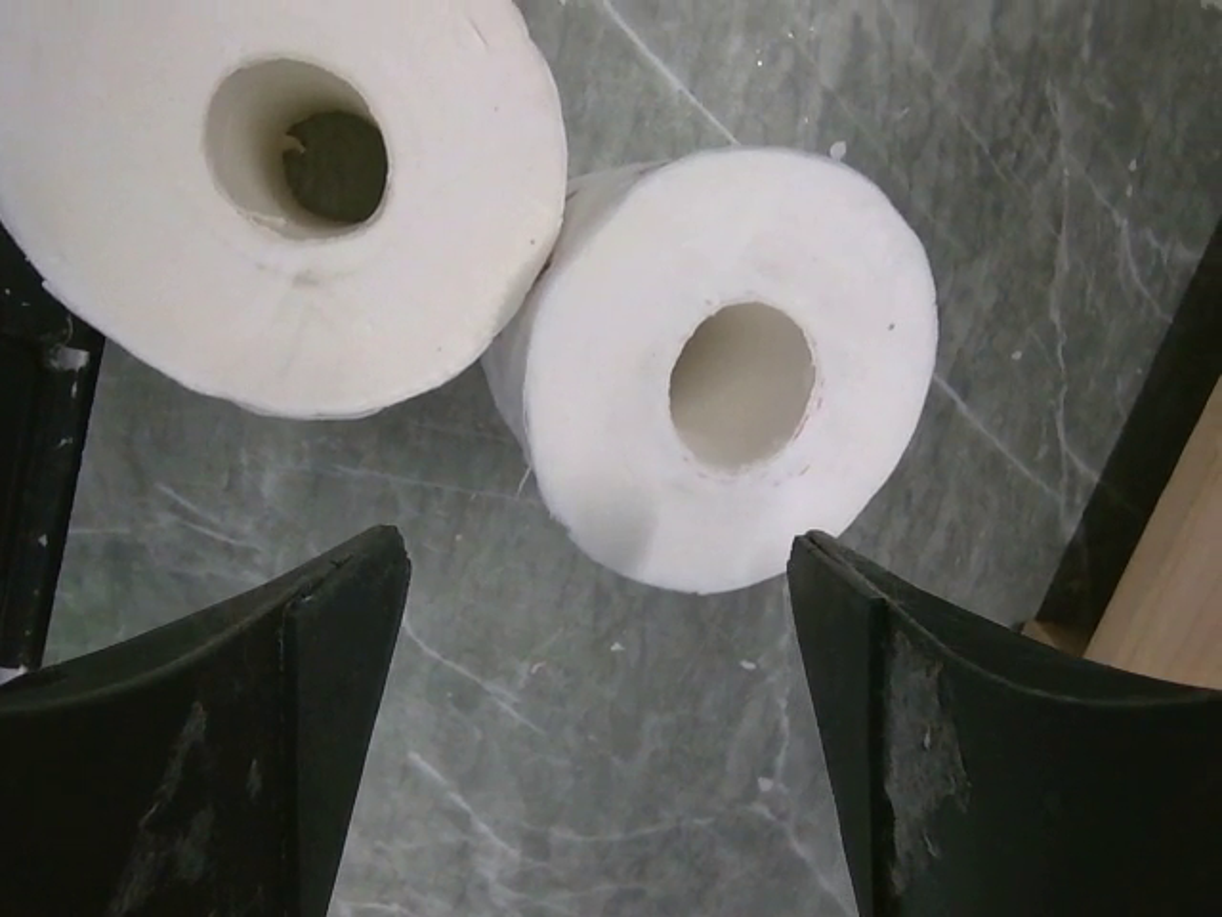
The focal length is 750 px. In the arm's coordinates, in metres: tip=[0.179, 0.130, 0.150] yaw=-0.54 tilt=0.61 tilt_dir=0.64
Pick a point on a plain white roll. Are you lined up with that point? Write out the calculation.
Plain white roll: pixel (711, 373)
Where the gripper would land if lowered straight down: (580, 487)
Error right in the image ≈ 0.037 m
Error up in the image ≈ 0.022 m
Image right, in the arm's axes = (cos(yaw), sin(yaw)) = (cos(-0.54), sin(-0.54)) = (0.858, -0.514)
Image up, in the arm's axes = (-sin(yaw), cos(yaw)) = (0.514, 0.858)
Move = error right × image right + error up × image up = 0.037 × (0.858, -0.514) + 0.022 × (0.514, 0.858) = (0.043, 0.000) m
Target = tip + move = (0.179, 0.130) + (0.043, 0.000) = (0.222, 0.130) m
Distance to move = √(0.043² + 0.000²) = 0.043 m
Lined up (within 0.02 m)? 0.043 ≥ 0.02, so no
